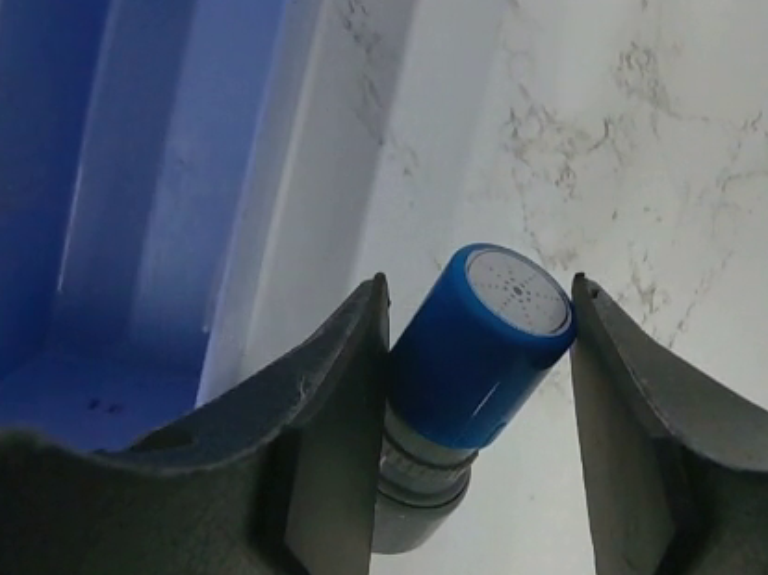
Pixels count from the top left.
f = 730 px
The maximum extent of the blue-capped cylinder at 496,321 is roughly 4 centimetres.
